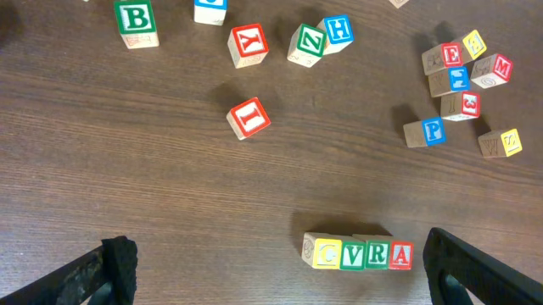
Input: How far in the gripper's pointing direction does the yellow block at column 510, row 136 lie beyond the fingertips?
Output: around 265 mm
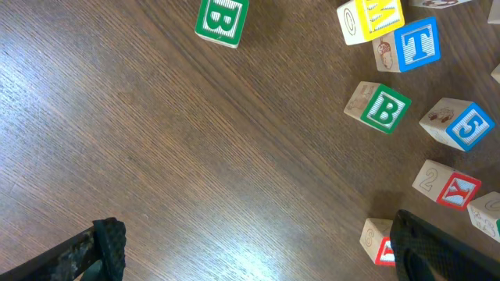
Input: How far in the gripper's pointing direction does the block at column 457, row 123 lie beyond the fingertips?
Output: around 113 mm
